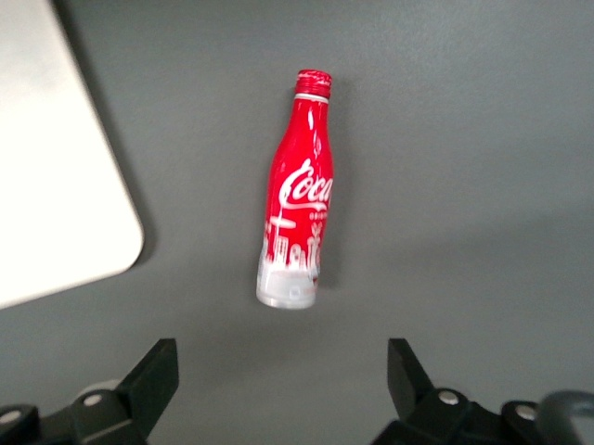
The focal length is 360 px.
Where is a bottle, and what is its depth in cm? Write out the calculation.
Position in the image: (302, 171)
Opposite edges: (284, 308), (315, 71)
Apparent span = sqrt((315 - 284)**2 + (308 - 71)**2) = 239 px
Real span ~ 18.5 cm
Depth = focal length * real span / apparent span = 360 * 18.5 / 239 = 27.9 cm
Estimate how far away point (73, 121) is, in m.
0.311
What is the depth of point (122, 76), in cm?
30.4
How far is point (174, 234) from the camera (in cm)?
32.6
